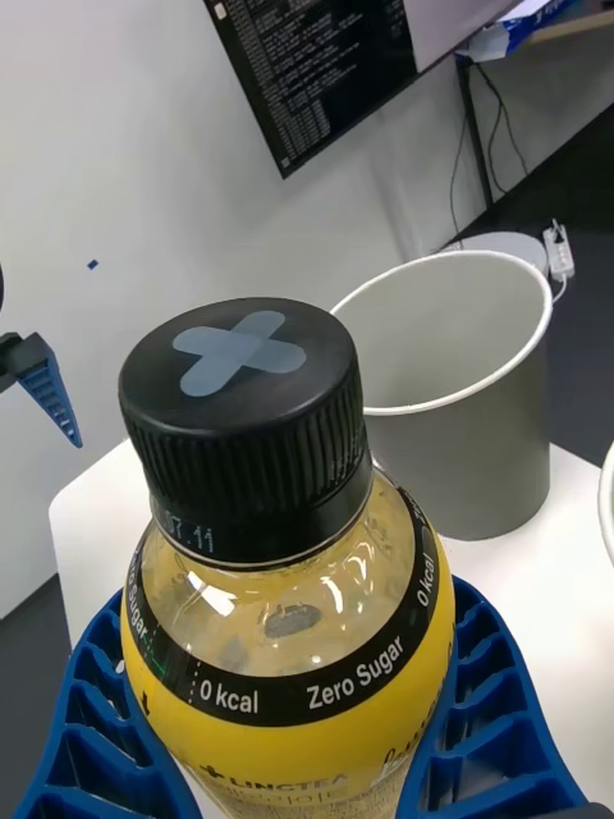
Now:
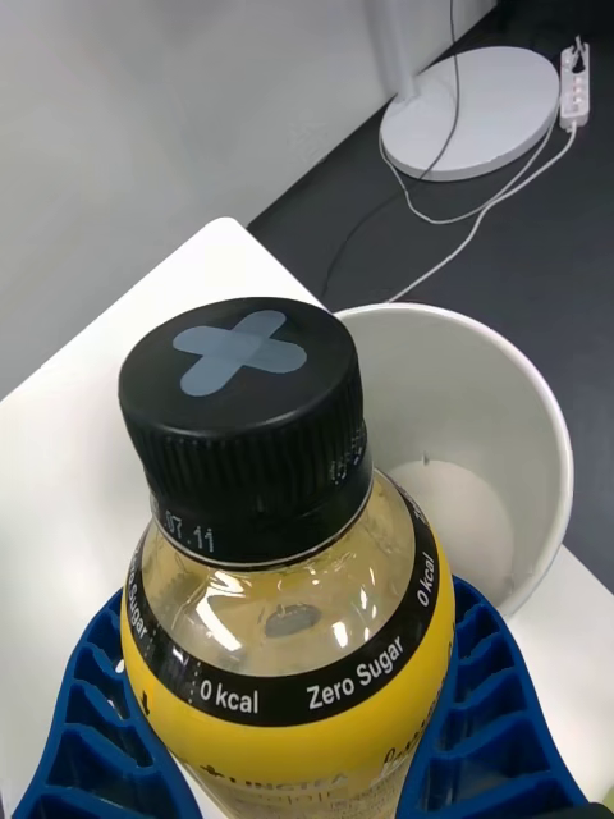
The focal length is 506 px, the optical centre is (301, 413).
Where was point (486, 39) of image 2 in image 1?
[482, 228]
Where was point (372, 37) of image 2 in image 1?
[392, 228]
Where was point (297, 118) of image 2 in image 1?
[335, 284]
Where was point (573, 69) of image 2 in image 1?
[555, 241]
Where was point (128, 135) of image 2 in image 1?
[203, 293]
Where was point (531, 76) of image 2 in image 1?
[522, 247]
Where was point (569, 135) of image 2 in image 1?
[562, 283]
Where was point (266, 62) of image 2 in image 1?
[311, 243]
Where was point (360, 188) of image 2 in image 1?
hidden
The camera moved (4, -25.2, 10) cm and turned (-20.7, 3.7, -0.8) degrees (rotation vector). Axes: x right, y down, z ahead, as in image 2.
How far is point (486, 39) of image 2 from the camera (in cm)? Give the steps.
Same point in image 1: (482, 228)
Lens distortion: too large to triangulate
Depth by eye ~ 188.0 cm
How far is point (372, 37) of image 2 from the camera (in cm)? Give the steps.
Same point in image 1: (392, 228)
Lens distortion: too large to triangulate
Depth by eye ~ 165.3 cm
